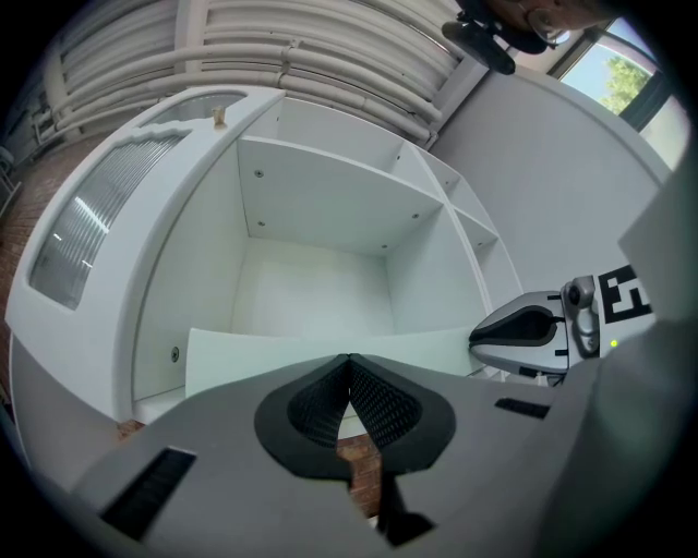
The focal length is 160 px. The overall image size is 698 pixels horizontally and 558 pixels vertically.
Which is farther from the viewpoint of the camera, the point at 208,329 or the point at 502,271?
the point at 502,271

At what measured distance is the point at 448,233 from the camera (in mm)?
289

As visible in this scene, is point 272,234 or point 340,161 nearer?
point 340,161

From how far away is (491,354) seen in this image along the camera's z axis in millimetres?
125

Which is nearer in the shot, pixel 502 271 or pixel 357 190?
pixel 357 190

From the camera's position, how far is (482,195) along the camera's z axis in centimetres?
73.5

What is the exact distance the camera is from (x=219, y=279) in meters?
0.221

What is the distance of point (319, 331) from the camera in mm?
349

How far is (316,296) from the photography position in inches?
14.82

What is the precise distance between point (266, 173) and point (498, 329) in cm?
38.5

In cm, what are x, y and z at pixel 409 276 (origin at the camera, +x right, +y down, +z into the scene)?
(14.8, -0.3, 38.8)

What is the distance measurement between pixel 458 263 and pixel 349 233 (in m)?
0.244

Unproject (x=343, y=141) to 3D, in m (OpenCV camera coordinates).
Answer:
(-0.018, -0.430, 0.431)

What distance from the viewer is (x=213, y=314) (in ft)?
0.659

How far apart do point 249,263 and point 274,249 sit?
0.226ft

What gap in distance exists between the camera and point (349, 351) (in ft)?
0.413

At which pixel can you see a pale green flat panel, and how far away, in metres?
[274, 354], 0.109 metres

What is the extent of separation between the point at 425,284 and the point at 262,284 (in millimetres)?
356
